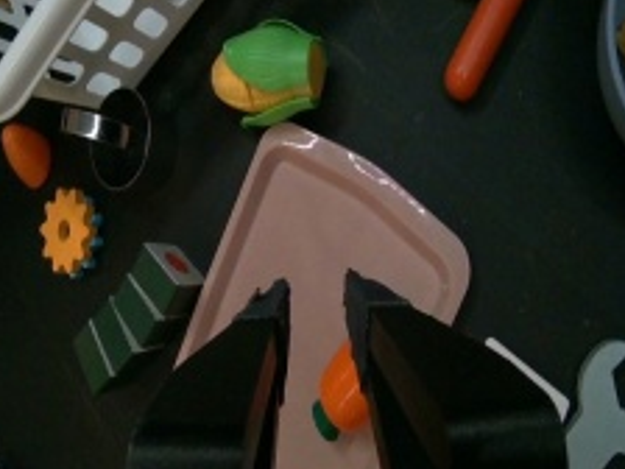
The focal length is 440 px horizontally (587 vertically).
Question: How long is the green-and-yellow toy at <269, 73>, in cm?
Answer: around 7.7 centimetres

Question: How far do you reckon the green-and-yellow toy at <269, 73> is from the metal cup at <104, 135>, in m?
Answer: around 0.118 metres

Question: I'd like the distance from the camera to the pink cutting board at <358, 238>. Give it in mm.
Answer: around 288 millimetres

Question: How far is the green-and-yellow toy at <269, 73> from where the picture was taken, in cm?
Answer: around 27.7 centimetres

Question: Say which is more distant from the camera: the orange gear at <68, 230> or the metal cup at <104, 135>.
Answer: the orange gear

